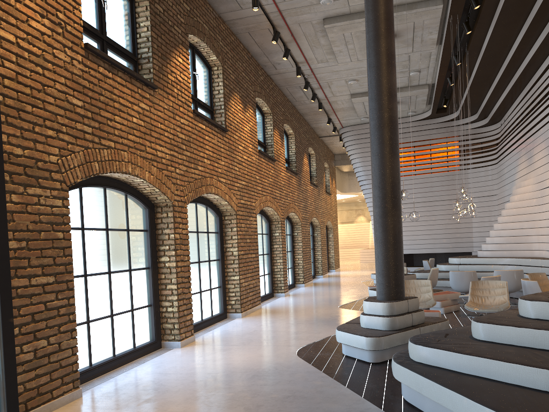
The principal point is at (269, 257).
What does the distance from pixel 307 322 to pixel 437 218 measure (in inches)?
430

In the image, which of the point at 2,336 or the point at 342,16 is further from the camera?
the point at 342,16

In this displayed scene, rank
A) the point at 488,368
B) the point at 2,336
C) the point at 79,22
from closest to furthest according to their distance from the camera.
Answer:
the point at 2,336 → the point at 488,368 → the point at 79,22

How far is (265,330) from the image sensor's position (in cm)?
845

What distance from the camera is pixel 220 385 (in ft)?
17.1

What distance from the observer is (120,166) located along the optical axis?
5.91 meters

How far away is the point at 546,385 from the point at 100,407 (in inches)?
153

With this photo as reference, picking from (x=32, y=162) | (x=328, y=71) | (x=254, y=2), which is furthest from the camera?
(x=328, y=71)

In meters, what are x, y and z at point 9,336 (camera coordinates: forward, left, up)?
(2.75, 1.51, -0.46)

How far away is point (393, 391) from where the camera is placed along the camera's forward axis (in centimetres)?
473

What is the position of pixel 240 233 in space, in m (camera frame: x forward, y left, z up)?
(10.20, 0.60, 0.52)

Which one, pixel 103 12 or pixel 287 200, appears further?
pixel 287 200

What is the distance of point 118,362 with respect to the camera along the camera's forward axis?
6.24 metres

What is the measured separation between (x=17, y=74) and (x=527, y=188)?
11694mm

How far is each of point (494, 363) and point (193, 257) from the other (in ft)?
19.7

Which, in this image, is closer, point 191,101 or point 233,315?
point 191,101

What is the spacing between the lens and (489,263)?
40.4 ft

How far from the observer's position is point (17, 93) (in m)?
4.36

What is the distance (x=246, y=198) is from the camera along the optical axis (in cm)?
1064

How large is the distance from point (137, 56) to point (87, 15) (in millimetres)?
1063

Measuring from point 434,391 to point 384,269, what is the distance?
265 centimetres

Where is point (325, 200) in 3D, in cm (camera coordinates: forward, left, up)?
(2160, -257, 259)

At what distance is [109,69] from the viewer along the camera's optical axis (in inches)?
226
